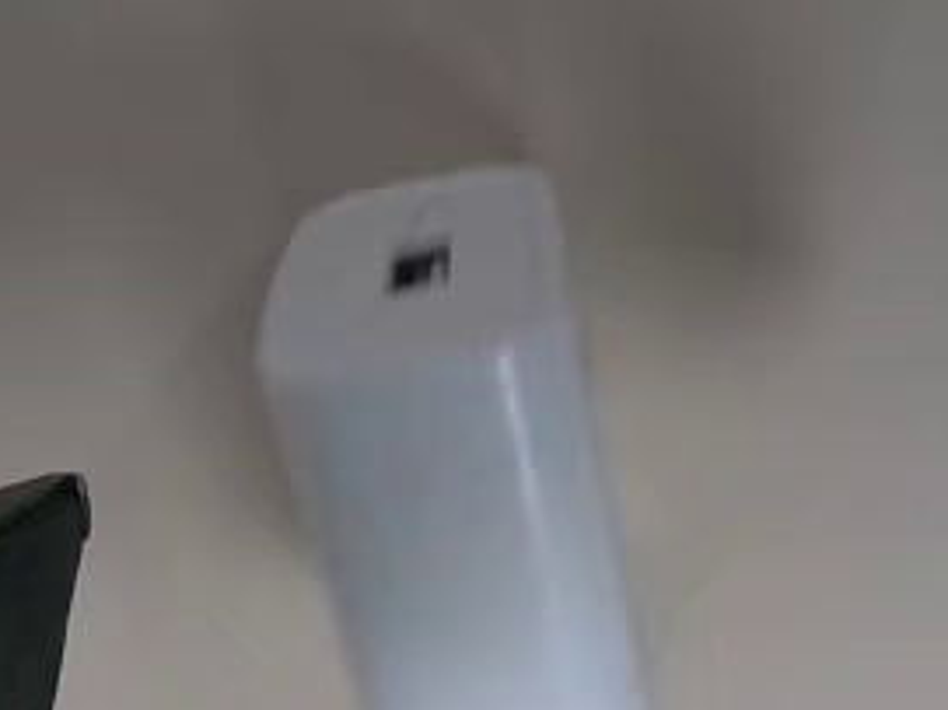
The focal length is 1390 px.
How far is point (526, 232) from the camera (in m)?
0.105
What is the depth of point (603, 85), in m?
0.117
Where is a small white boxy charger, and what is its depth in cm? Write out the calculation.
Location: (460, 512)
Edge pixels: (319, 557), (606, 497)
Span in pixels = √((606 − 319)² + (557 − 497)²) = 293 px
Real span ≈ 2.2 cm
Depth = focal length × real span ÷ span in pixels = 1390 × 2.2 ÷ 293 = 10.4 cm
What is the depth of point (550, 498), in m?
0.102
